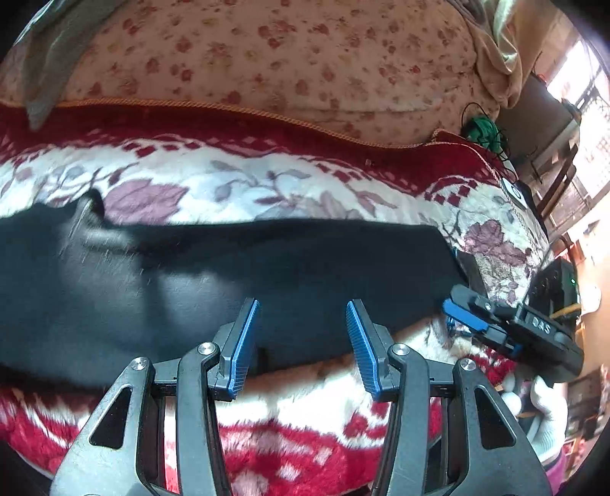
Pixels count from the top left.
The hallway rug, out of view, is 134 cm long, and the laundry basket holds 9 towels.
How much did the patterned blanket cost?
I can't tell what the blanket cost from a photo.
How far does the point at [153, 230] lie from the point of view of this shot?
Approximately 14.2 centimeters.
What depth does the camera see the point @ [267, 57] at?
Approximately 28.7 centimeters.
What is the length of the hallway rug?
The hallway rug is 134 cm long.
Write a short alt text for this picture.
A gripper with blue-lined jaws reaches toward a piece of black fabric spread on a red and white floral blanket.
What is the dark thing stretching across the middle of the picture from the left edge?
A piece of black fabric
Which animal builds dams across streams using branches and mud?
Beavers build dams across streams using branches and mud.
